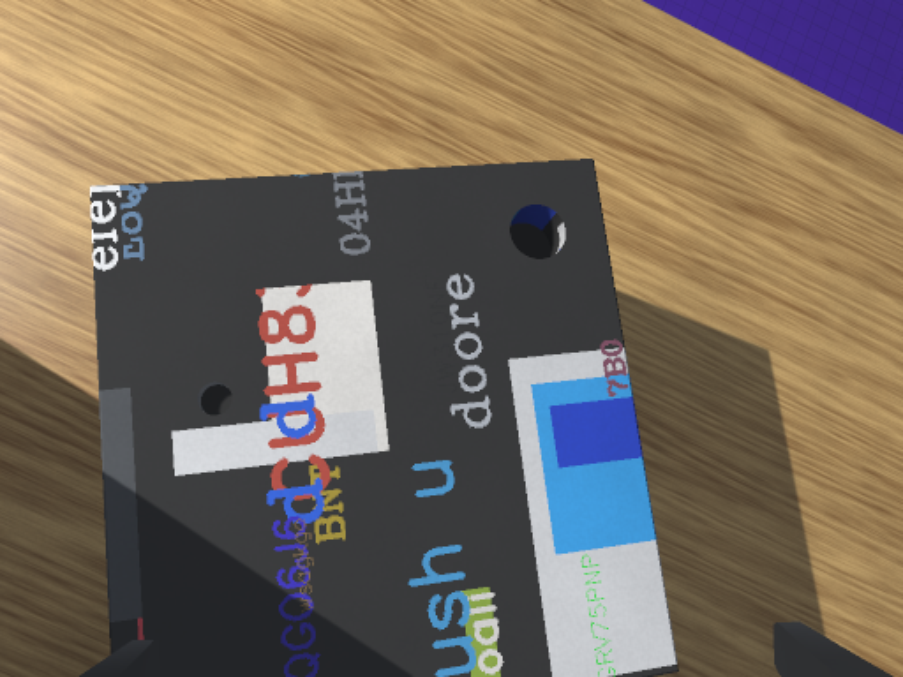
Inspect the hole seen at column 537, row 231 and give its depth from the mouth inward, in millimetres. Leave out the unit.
12
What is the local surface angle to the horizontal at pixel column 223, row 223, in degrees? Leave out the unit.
0
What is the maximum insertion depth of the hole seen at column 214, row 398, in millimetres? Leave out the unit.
4
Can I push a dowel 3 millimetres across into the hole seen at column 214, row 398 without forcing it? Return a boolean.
True
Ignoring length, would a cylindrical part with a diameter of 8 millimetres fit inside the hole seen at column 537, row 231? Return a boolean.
True
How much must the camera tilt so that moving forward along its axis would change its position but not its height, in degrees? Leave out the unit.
76
